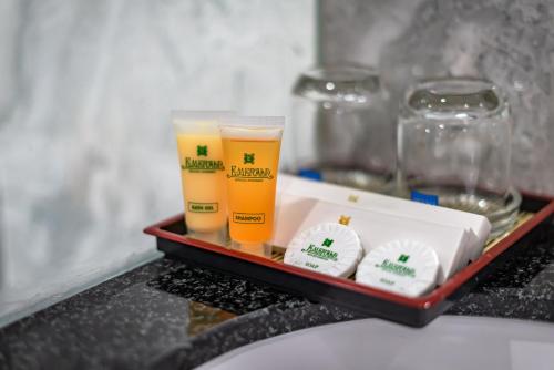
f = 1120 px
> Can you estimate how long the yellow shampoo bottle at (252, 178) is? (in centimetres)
7.8
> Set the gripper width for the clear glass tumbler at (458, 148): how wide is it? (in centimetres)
8.4
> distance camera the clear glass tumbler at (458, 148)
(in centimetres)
78.2
